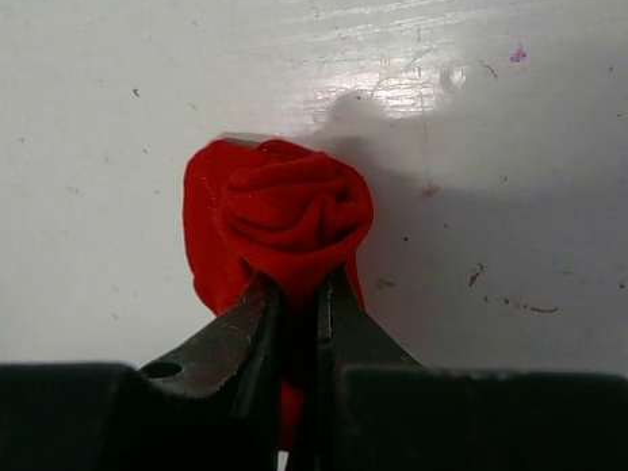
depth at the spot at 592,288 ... 129 mm
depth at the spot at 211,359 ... 81 mm
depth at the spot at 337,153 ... 147 mm
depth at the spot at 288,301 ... 121 mm
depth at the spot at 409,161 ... 136 mm
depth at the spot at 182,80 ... 162 mm
